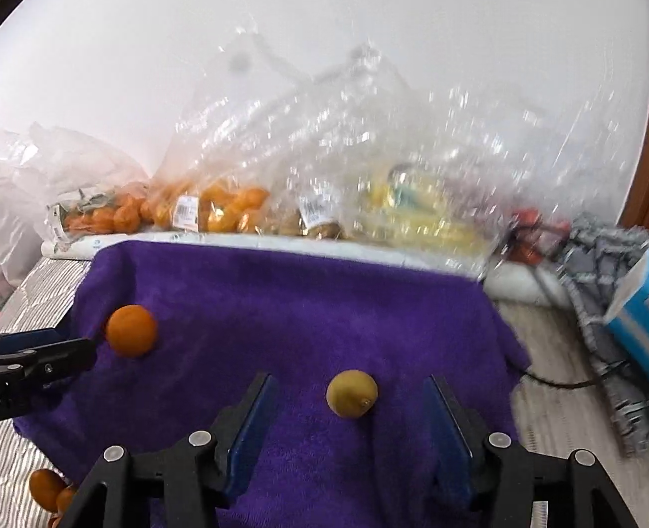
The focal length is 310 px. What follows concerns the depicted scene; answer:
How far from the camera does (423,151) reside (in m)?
0.27

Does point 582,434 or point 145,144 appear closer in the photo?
point 582,434

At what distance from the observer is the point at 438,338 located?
19.7 cm

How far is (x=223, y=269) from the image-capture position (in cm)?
25.1

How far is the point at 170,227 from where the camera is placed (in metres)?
0.34

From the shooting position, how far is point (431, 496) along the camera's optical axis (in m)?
0.12

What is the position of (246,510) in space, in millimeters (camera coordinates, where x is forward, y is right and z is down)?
(118, -44, 125)

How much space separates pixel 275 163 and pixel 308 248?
0.433 feet

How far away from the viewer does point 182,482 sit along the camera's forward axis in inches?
2.04

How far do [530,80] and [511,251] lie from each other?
24.2 cm

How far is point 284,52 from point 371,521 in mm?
434

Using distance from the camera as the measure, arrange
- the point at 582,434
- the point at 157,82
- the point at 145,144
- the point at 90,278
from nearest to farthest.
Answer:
the point at 582,434 → the point at 90,278 → the point at 157,82 → the point at 145,144

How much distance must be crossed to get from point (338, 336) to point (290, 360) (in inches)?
1.48

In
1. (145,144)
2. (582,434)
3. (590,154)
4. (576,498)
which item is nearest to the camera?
(576,498)

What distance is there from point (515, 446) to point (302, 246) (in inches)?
8.36

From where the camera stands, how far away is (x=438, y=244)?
0.22m

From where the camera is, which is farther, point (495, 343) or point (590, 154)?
point (590, 154)

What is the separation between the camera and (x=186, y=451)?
63 millimetres

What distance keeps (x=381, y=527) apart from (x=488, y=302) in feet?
0.52

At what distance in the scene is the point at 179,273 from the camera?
25.9cm

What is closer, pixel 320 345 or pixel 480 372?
pixel 480 372

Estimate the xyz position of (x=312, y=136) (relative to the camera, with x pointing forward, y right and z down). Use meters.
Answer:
(0.305, -0.014, -0.135)

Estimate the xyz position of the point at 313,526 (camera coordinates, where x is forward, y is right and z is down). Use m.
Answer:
(0.111, -0.009, 0.128)
